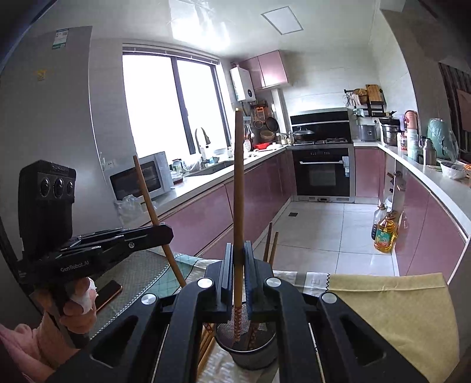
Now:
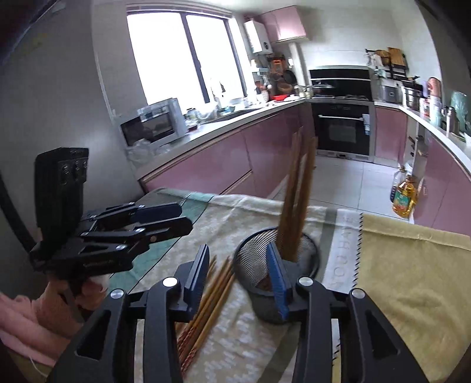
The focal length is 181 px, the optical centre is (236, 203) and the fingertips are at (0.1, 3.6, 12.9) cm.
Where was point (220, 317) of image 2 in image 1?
[207, 365]
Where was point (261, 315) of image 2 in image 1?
[240, 364]
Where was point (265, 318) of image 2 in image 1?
[243, 366]
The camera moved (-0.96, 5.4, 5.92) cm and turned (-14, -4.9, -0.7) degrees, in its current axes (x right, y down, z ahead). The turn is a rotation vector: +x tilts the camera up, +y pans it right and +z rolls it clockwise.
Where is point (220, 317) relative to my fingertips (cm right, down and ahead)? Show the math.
Same point in image 1: (207, 365)
Lens distortion: too large to triangulate
Estimated depth ≈ 21.6 cm
Right of the camera ≈ -2.3 cm
Down from the camera ≈ 15.9 cm
From the fingertips = (right, down, depth) − fingertips = (-2.3, 15.9, 21.6) − (0.1, 3.6, 12.9) = (-2.4, 12.3, 8.7) cm
Between the fingers? no
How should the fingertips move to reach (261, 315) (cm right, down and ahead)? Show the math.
Same point in image 1: (240, 364)
Lens distortion: too large to triangulate
Estimated depth ≈ 19.4 cm
Right of the camera ≈ 3.2 cm
Down from the camera ≈ 14.0 cm
From the fingertips = (right, down, depth) − fingertips = (3.2, 14.0, 19.4) − (0.1, 3.6, 12.9) = (3.1, 10.4, 6.5) cm
Between the fingers? no
